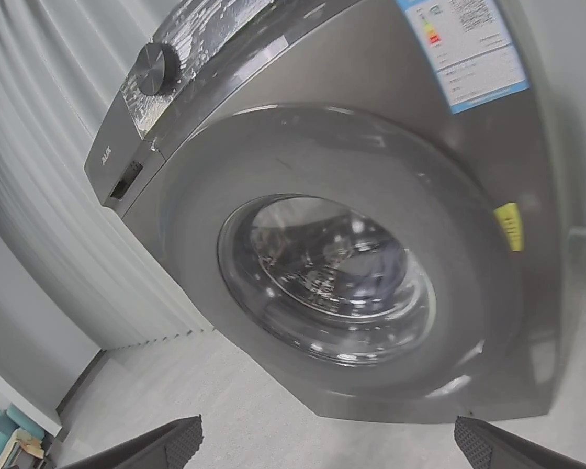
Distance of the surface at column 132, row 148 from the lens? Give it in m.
0.341
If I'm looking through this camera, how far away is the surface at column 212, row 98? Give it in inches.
10.6
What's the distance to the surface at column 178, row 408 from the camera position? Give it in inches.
44.9
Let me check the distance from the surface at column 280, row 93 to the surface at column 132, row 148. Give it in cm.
22.4
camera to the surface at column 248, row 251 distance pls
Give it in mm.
432
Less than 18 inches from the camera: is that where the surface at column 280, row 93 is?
yes
